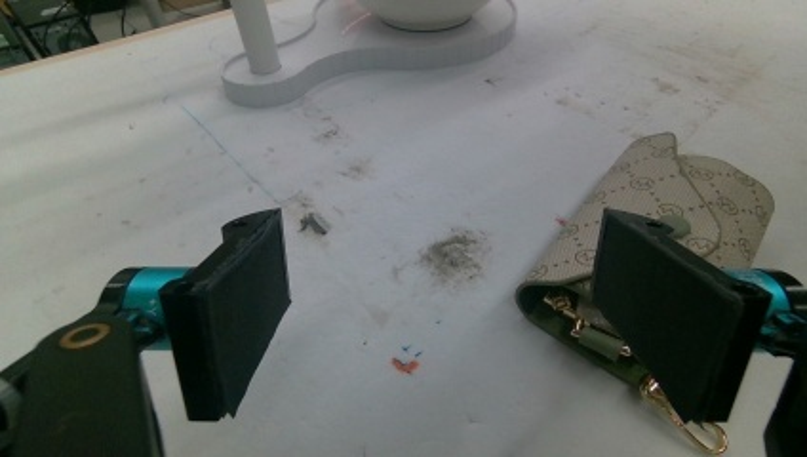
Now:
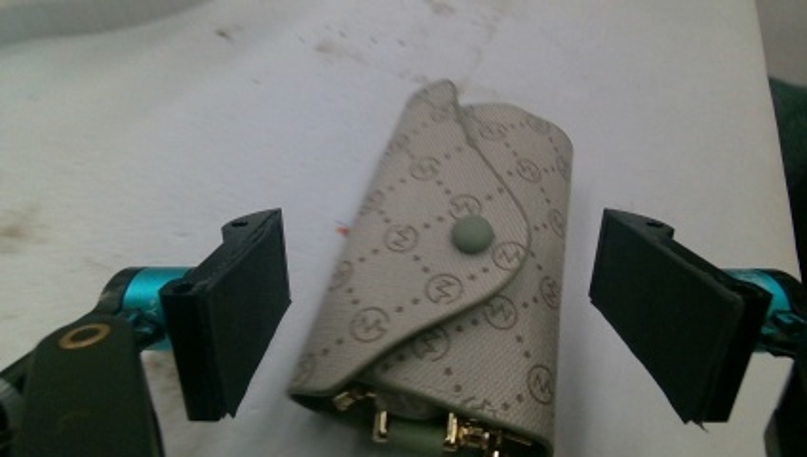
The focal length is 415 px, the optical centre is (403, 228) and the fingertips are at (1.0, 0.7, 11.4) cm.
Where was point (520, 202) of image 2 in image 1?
[717, 217]
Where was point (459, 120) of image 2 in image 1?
[676, 159]
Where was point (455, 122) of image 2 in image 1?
[672, 159]
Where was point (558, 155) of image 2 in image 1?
[758, 204]
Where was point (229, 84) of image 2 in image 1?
[490, 114]
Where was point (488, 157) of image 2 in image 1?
[695, 185]
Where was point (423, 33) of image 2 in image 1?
[646, 104]
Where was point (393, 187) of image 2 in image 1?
[614, 190]
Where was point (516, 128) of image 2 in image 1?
[723, 176]
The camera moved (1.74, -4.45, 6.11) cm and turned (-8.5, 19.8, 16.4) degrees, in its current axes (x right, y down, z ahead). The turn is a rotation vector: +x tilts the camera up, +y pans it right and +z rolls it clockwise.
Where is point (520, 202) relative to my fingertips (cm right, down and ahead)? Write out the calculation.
Match in image 1: (717, 217)
Lens distortion: small
With the camera's turn undone = (717, 217) rotated by (8.5, -19.8, -16.4) degrees = (518, 104)
Parallax in y = 104 - 202 = -98 px
Pixels from centre = 104 - 228 = -124 px
Depth = (focal length * move down - pixels from centre * move ahead) / parallax = (415 * (-4.45) - (-124) * 6.11) / (-98) = (-1846.75 - (-757.64)) / (-98) = -1089.11 / (-98) = 11.1 cm
Right of the camera = (x - centre x) * depth / focal length = (520 - 403) * 11.1 / 415 = 3.1 cm
Down from the camera = (y - centre y) * depth / focal length = (202 - 228) * 11.1 / 415 = -0.7 cm
Offset = (right, down, depth) - fingertips = (3.1, -0.7, 11.1) - (1.0, 0.7, 11.4) = (2.1, -1.4, -0.3) cm
Between the fingers? maybe
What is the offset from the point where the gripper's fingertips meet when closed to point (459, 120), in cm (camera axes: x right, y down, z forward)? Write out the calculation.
Match in image 1: (676, 159)
Lens distortion: small
With the camera's turn undone = (676, 159) rotated by (8.5, -19.8, -16.4) degrees = (477, 59)
Parallax in y = 59 - 120 = -61 px
Pixels from centre = 59 - 228 = -169 px
Depth = (focal length * move down - pixels from centre * move ahead) / parallax = (415 * (-4.45) - (-169) * 6.11) / (-61) = (-1846.75 - (-1032.59)) / (-61) = -814.16 / (-61) = 13.3 cm
Right of the camera = (x - centre x) * depth / focal length = (459 - 403) * 13.3 / 415 = 1.8 cm
Down from the camera = (y - centre y) * depth / focal length = (120 - 228) * 13.3 / 415 = -3.5 cm
Offset = (right, down, depth) - fingertips = (1.8, -3.5, 13.3) - (1.0, 0.7, 11.4) = (0.8, -4.2, 1.9) cm
Between the fingers? no
